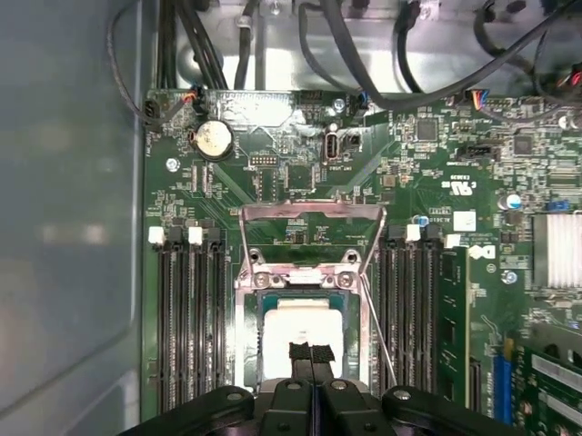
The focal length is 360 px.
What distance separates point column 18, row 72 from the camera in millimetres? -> 109 mm
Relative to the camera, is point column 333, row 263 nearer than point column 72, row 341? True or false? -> false
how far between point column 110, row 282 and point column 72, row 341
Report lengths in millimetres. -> 37 mm
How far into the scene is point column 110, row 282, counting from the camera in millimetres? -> 172 mm
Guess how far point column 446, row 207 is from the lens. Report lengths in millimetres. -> 210 mm
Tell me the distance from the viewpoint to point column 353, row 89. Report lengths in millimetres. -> 218 mm
